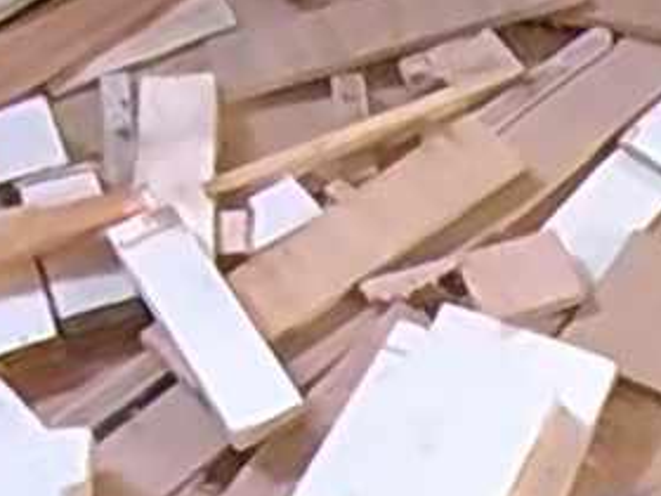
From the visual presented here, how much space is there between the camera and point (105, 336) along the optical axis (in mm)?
829

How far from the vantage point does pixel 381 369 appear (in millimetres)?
767

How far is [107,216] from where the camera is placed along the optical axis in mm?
861

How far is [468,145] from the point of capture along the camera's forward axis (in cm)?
88.6

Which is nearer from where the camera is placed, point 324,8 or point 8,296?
point 8,296

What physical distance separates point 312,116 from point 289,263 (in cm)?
11.2

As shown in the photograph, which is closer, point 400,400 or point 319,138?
point 400,400

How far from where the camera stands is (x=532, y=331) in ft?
2.574

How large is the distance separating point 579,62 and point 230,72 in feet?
0.695

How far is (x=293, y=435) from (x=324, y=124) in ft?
0.717

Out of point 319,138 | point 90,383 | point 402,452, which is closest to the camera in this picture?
point 402,452

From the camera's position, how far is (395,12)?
37.89 inches

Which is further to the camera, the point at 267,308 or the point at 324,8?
the point at 324,8

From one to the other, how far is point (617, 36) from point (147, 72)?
287 mm

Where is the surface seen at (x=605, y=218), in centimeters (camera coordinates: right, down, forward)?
(15.4, -1.7, 84.4)

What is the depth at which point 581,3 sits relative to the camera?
37.00 inches

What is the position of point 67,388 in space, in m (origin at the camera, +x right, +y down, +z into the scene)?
(-0.135, 0.074, 0.813)

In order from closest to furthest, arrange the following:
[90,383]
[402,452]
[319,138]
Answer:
[402,452] → [90,383] → [319,138]

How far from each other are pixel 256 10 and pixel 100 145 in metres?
0.140

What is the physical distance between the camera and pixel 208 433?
30.76 inches

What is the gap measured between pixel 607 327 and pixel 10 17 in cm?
43.2

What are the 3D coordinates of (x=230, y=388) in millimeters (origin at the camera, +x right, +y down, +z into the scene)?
(-49, 70, 764)

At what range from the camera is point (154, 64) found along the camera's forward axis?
0.956m
